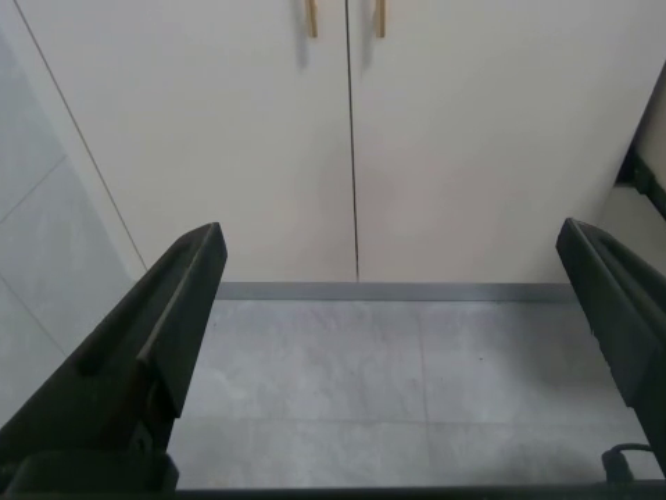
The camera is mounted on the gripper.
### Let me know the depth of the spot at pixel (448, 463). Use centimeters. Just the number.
75.7

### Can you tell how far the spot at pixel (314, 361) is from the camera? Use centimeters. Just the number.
91.1

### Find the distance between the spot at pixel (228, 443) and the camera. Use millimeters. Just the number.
810

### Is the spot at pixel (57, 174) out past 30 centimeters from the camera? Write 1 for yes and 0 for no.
1

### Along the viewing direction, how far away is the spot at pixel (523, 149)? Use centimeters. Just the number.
66.6

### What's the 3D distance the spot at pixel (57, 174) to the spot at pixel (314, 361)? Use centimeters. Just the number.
54.8

